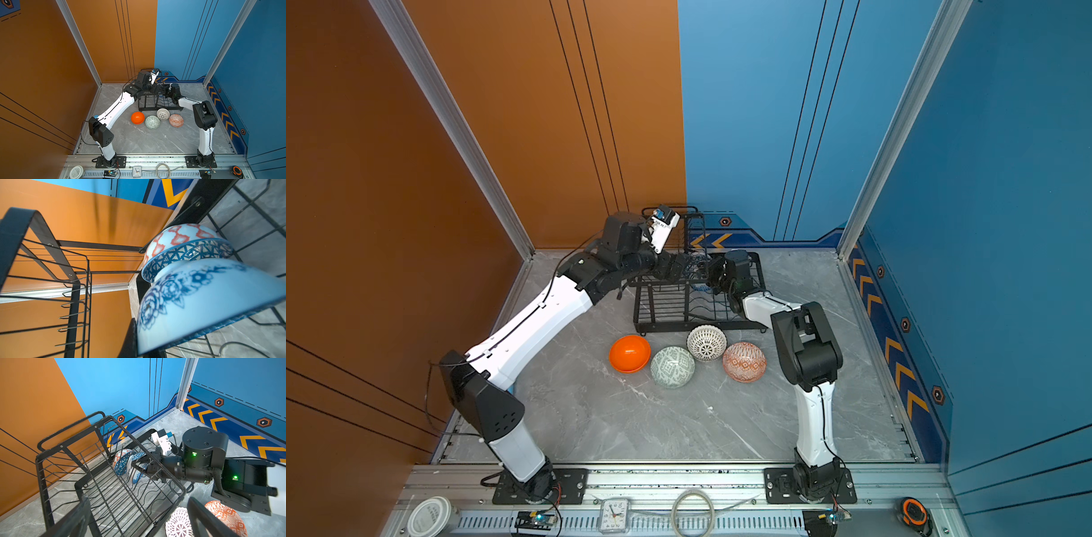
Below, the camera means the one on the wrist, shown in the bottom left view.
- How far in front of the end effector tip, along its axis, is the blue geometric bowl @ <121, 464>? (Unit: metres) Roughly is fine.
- ~0.25 m
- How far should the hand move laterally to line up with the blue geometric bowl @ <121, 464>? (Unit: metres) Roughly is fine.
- 0.06 m left
